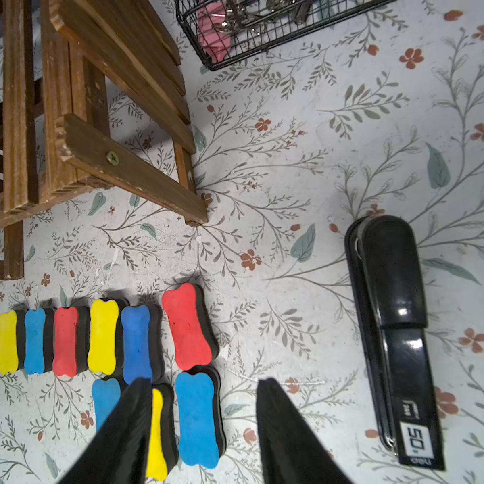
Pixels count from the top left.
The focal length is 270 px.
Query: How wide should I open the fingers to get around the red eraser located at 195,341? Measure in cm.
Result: 3.8 cm
